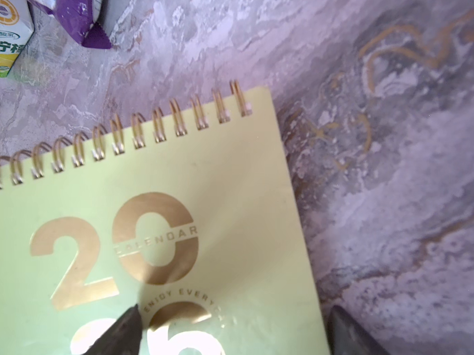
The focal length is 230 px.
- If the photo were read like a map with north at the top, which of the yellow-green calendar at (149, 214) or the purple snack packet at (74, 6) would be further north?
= the purple snack packet
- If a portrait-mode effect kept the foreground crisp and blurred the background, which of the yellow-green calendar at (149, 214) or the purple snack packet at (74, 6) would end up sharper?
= the yellow-green calendar
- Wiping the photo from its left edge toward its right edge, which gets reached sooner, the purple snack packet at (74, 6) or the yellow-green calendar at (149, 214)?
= the purple snack packet
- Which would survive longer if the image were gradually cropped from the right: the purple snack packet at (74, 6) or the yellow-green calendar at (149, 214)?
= the purple snack packet
